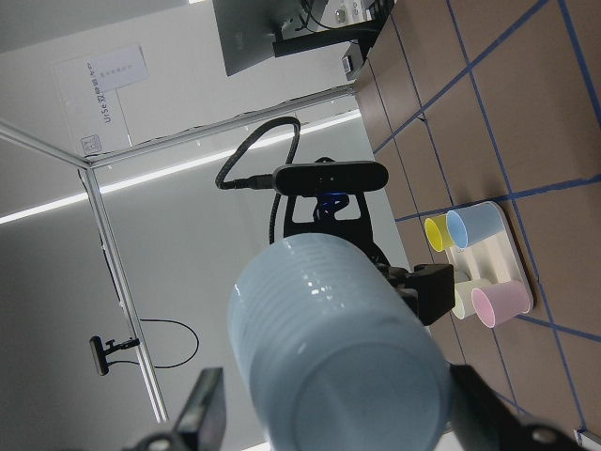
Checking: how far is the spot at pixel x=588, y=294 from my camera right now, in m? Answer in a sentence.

From the lens, the spot at pixel x=588, y=294 is about 0.645 m away.

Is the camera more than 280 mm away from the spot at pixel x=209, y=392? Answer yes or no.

No.

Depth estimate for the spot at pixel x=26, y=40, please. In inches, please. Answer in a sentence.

The distance from the camera to the spot at pixel x=26, y=40 is 100.9 in.

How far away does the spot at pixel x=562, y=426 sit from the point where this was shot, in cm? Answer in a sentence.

From the lens, the spot at pixel x=562, y=426 is about 82.6 cm away.

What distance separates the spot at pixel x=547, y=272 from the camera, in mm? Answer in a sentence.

From the viewpoint of this photo, the spot at pixel x=547, y=272 is 726 mm away.

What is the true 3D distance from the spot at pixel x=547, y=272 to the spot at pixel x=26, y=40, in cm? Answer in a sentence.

The distance separating the spot at pixel x=547, y=272 and the spot at pixel x=26, y=40 is roughly 298.2 cm.

